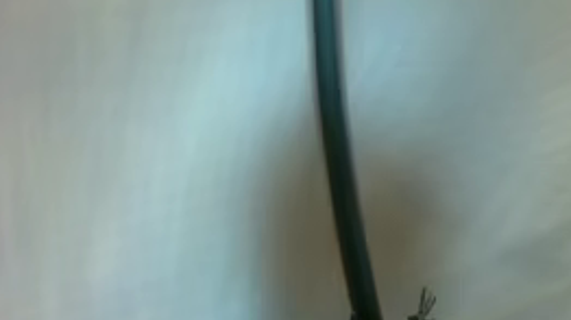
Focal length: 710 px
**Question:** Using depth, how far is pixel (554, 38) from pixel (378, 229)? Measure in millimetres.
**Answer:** About 78 mm.

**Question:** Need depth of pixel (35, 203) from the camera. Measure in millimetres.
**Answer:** Maybe 215 mm.

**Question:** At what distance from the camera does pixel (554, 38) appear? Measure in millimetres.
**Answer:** Around 201 mm.

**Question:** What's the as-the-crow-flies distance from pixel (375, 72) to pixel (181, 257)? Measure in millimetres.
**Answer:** Roughly 77 mm.

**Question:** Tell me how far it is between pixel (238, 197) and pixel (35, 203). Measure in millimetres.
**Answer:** About 57 mm apart.

